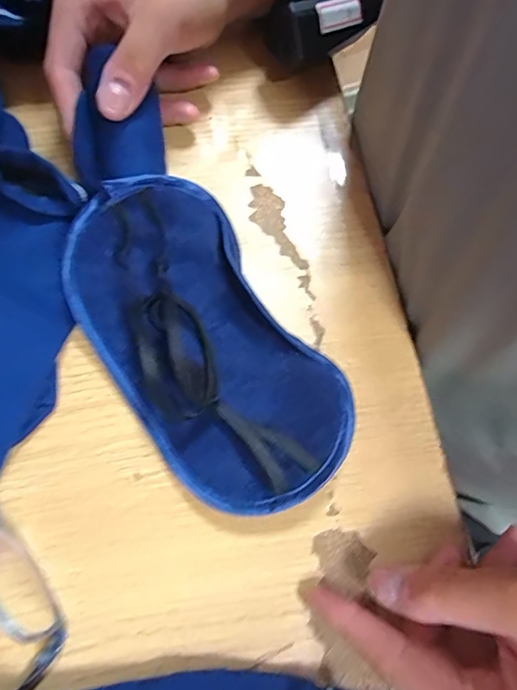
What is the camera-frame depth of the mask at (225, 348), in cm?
23.5
